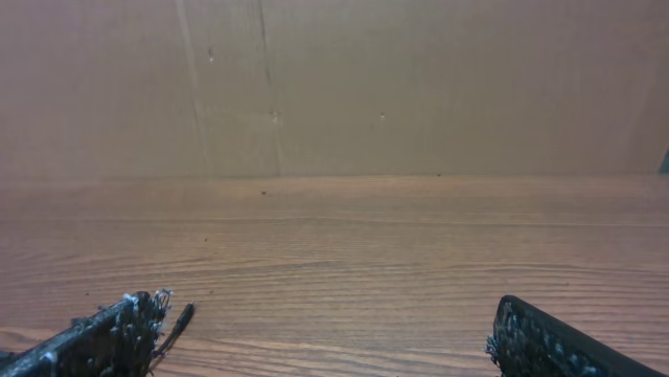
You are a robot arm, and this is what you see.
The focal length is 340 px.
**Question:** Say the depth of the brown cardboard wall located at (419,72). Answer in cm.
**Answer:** It's 55.4 centimetres away.

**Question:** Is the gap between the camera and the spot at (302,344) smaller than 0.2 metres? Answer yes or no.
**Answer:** No.

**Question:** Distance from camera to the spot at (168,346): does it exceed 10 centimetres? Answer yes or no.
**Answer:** Yes.

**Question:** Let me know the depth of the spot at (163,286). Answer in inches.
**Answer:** I'd estimate 15.3 inches.

